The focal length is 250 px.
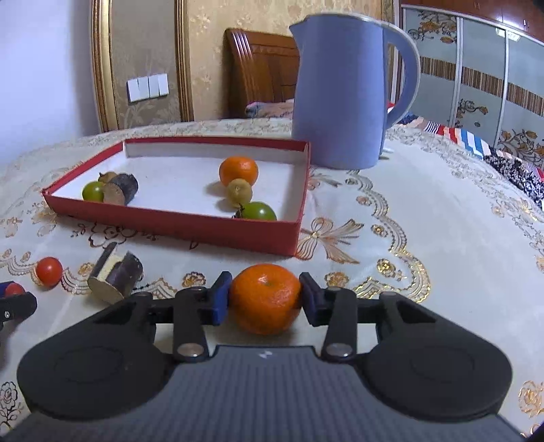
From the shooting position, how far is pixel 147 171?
0.348m

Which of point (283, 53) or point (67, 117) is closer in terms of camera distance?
point (67, 117)

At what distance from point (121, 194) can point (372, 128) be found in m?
0.345

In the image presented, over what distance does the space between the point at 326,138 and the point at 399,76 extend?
344.2 cm

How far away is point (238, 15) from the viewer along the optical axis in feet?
3.320

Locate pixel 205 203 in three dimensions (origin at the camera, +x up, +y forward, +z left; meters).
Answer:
(0.013, 0.271, 0.064)

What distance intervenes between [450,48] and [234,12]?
2.969 m

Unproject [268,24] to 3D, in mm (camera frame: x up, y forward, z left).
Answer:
(1093, 1156, -18)

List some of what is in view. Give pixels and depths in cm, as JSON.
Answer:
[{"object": "red tray", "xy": [190, 227], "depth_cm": 20.6}, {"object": "orange", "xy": [265, 298], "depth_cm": 11.7}, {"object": "blue kettle", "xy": [343, 92], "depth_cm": 30.9}]

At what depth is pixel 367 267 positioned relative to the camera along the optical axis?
192 millimetres

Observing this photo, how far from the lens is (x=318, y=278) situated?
18.5 centimetres

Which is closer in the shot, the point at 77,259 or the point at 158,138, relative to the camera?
the point at 77,259

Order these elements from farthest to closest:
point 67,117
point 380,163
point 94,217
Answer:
point 67,117
point 380,163
point 94,217

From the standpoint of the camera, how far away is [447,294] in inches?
6.28

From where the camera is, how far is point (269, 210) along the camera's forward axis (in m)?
0.210

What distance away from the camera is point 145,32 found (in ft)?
2.414

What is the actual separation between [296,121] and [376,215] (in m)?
0.209

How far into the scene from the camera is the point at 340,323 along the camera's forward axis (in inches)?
2.74
